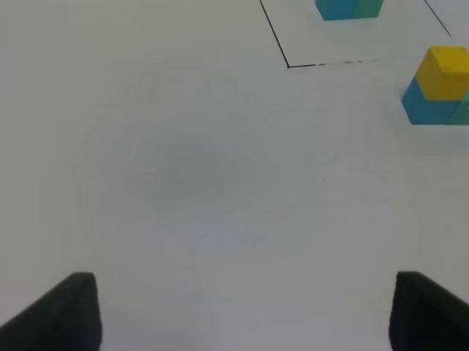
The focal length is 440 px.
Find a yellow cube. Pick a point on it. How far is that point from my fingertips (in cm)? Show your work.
Where the fingertips would meet: pixel (250, 286), depth ≈ 12.4 cm
Yellow cube: pixel (443, 69), depth ≈ 44.5 cm
Ahead = object depth - fingertip depth = 44.5 - 12.4 = 32.1 cm
Right of the fingertips ≈ 20.0 cm
Down from the fingertips ≈ -13.8 cm
Straight-line distance = √(ahead² + right² + down²) = √(32.1² + 20.0² + (-13.8)²) = 40.3 cm
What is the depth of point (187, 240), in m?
0.384
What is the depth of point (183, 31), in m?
0.569
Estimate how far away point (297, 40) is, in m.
0.579
